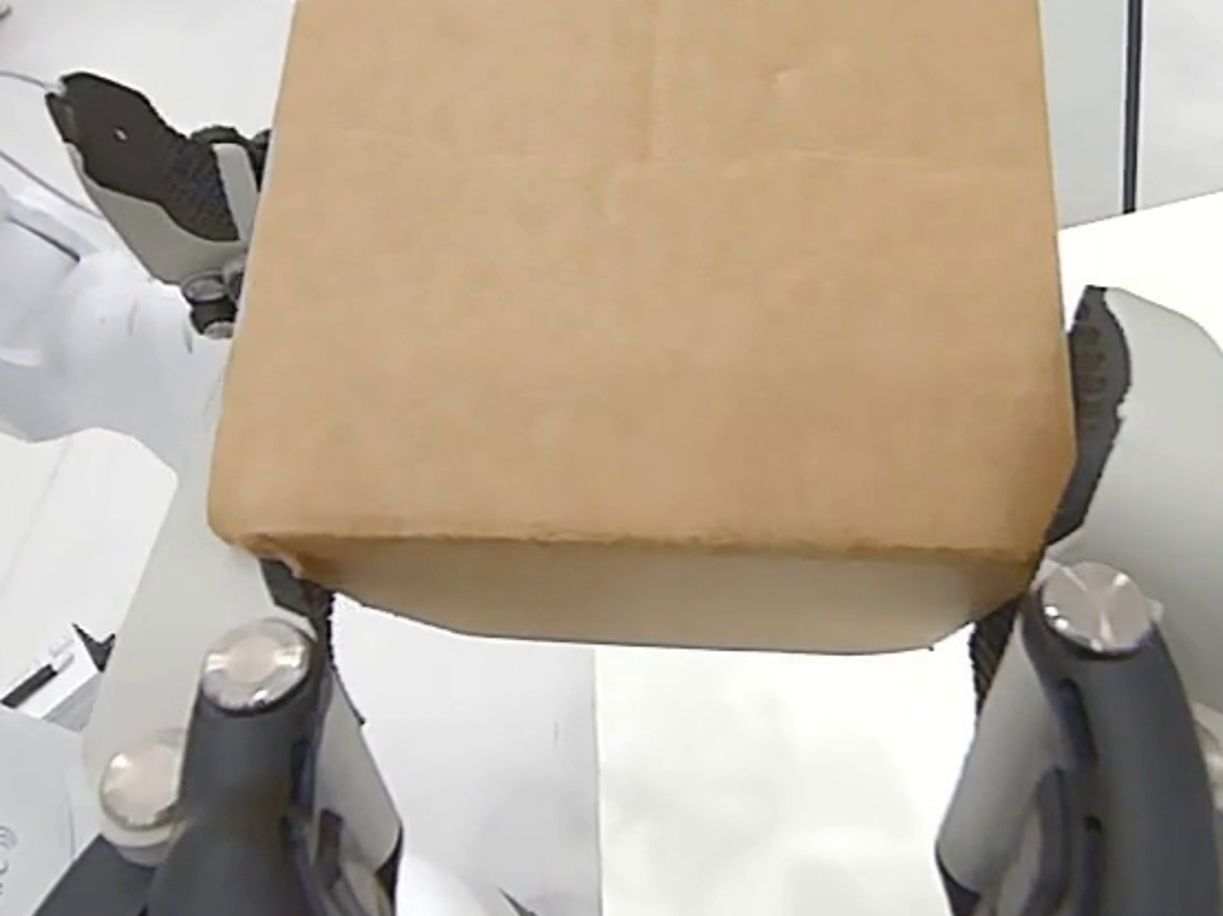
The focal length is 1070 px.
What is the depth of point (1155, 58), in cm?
215.4
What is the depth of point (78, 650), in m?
1.763
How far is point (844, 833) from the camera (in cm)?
54.9
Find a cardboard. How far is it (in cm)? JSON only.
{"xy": [654, 274], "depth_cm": 10.4}
